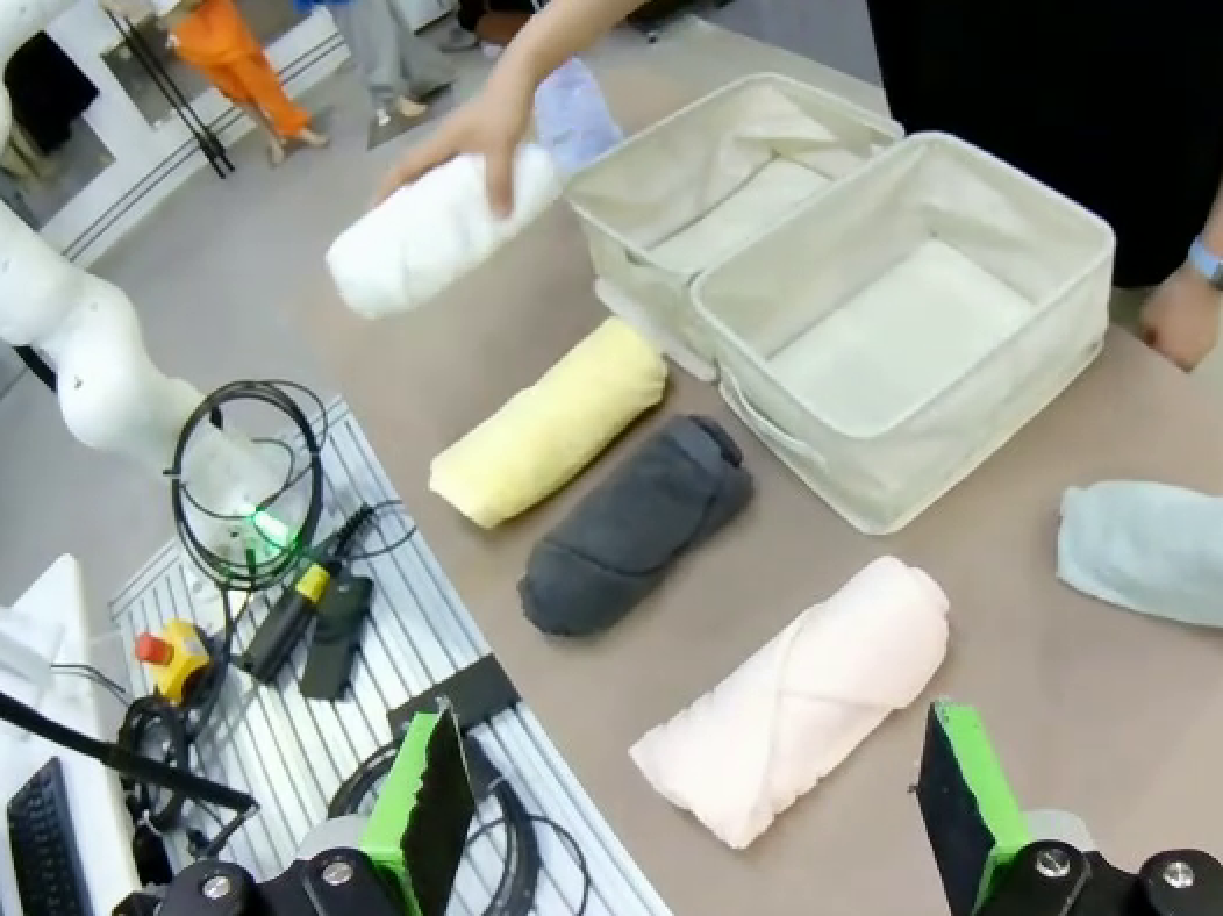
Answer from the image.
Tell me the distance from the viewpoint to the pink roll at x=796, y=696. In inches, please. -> Maybe 20.3 inches.
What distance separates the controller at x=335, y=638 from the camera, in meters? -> About 0.893 meters.
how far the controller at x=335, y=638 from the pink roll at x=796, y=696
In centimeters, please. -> Straight line: 61.2 centimeters.
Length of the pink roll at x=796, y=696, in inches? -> That's around 8.7 inches.
